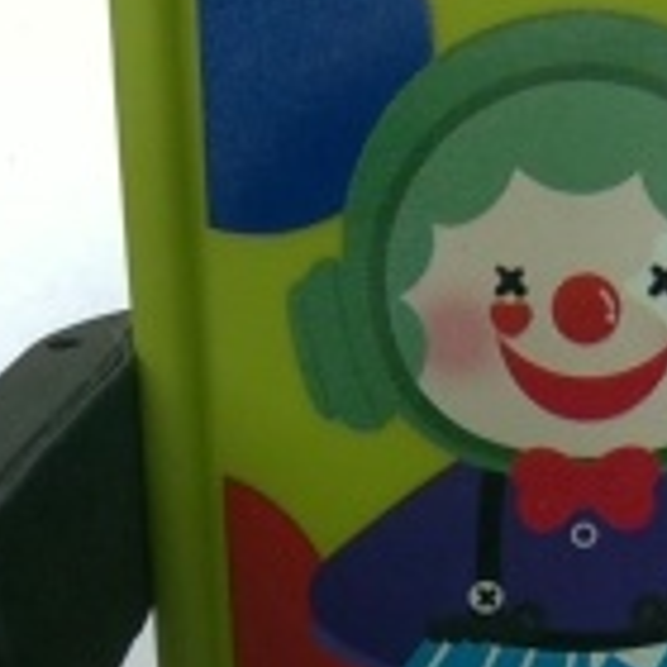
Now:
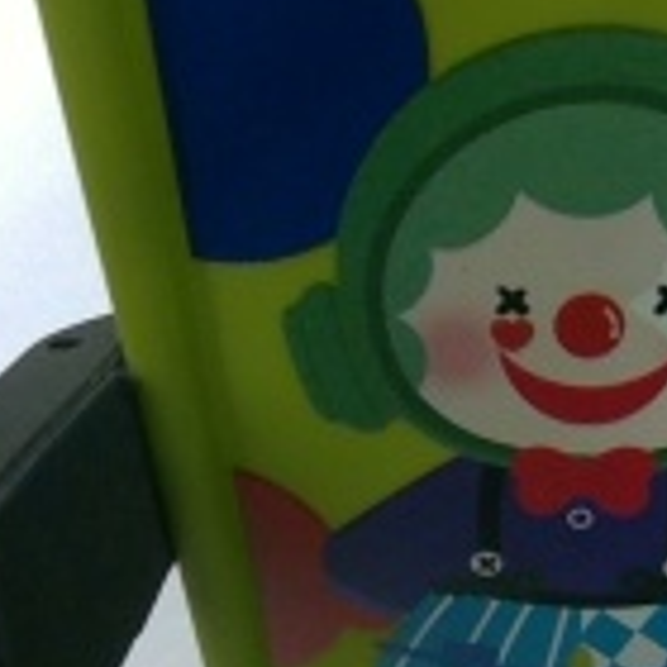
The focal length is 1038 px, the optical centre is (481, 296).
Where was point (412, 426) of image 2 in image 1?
moved
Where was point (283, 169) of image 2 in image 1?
moved
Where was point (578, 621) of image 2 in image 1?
moved
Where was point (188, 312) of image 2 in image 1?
moved
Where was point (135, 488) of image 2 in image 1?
on the gripper
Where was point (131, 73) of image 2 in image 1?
moved
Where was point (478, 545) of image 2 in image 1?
moved
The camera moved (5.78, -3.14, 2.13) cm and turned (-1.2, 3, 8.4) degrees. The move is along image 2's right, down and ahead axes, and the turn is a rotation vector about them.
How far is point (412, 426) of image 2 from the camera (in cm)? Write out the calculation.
Match in image 1: it moved, so can't triangulate
Estimated depth ≈ 8.3 cm
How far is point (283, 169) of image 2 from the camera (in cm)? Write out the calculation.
Match in image 1: it moved, so can't triangulate
Estimated depth ≈ 7.5 cm
